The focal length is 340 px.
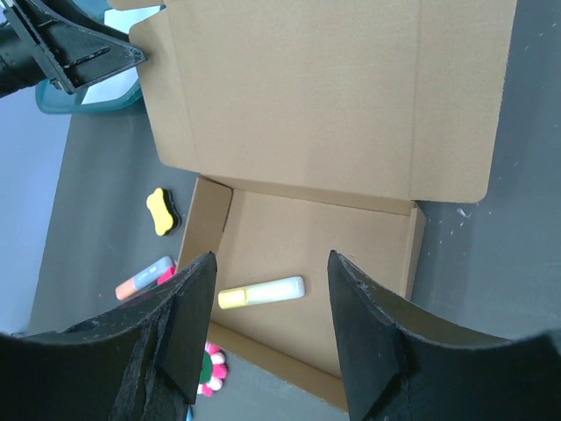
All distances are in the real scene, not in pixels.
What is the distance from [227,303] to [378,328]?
365mm

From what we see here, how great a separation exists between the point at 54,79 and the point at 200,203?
19.9 cm

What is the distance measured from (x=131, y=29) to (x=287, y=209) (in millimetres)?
267

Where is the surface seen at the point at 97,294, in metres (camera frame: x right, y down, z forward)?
(-0.319, 0.141, 0.595)

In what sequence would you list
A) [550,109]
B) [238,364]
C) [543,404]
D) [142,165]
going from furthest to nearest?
[142,165], [238,364], [550,109], [543,404]

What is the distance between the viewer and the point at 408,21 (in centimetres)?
23.1

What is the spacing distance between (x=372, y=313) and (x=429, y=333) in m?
0.02

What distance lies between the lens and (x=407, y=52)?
0.785 feet

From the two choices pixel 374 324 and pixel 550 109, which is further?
pixel 550 109

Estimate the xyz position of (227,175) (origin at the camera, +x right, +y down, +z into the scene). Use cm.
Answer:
(-6.1, -4.3, 39.5)

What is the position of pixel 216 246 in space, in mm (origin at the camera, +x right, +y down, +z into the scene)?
(-86, 45, 465)

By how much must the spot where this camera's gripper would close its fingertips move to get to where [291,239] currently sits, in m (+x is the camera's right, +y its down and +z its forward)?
(0.017, 0.010, 0.262)

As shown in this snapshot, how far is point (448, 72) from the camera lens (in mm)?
229

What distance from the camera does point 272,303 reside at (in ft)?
1.35

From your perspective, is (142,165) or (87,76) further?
(142,165)

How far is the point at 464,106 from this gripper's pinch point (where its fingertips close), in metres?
0.18

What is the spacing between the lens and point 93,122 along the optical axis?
0.70m

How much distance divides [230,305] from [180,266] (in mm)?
79

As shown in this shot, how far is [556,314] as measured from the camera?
273 mm

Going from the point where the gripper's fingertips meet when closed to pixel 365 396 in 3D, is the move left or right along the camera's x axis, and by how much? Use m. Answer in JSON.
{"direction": "right", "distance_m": 0.026}

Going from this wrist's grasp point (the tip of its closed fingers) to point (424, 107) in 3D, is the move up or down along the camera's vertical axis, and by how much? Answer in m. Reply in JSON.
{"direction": "up", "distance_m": 0.097}

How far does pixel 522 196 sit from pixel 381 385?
296 mm

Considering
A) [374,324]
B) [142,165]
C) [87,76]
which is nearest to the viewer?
[374,324]

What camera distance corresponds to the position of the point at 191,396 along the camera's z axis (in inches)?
4.19

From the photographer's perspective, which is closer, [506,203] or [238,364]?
[506,203]

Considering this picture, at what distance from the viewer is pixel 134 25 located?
37.2 centimetres

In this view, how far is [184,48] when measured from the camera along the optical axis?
0.35 m
